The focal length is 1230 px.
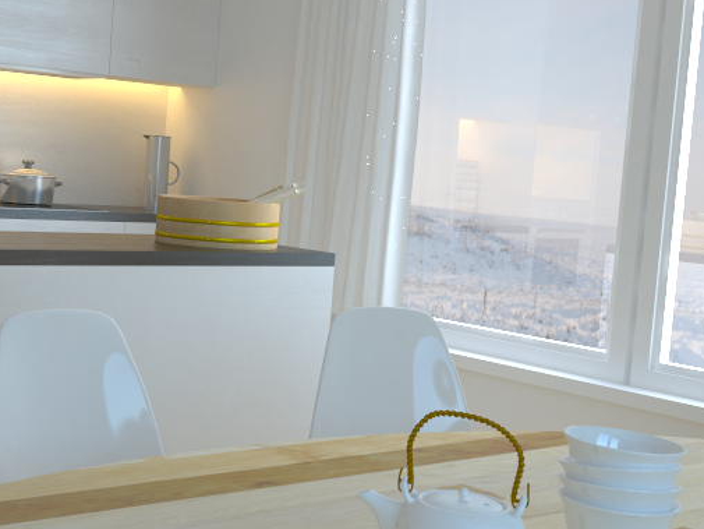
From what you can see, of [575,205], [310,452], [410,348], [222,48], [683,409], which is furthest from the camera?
[222,48]

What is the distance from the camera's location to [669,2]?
4184 mm

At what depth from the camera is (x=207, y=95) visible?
232 inches

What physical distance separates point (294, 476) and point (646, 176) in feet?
8.74

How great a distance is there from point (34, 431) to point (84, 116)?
148 inches

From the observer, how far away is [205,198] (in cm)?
392

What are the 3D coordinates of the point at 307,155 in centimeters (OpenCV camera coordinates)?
(-19, -46, 522)

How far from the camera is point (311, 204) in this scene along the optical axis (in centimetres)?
523

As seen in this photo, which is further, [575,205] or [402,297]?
[402,297]

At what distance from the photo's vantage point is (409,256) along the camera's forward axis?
16.6ft

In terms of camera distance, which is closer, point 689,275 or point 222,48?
point 689,275

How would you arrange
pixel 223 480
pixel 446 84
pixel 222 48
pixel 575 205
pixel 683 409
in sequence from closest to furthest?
1. pixel 223 480
2. pixel 683 409
3. pixel 575 205
4. pixel 446 84
5. pixel 222 48

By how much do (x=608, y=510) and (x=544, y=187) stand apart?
122 inches

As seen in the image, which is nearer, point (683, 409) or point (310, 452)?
point (310, 452)

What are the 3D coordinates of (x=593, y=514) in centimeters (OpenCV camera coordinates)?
(30, 31, 157)

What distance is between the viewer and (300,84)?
17.4 feet

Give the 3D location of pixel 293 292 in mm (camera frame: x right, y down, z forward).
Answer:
(-174, 82, 3641)

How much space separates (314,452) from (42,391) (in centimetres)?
56

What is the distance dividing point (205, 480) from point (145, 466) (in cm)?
11

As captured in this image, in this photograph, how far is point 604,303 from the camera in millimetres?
4401

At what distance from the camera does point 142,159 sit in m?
6.06

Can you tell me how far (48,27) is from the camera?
5.18 m

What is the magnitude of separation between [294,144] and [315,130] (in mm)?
164
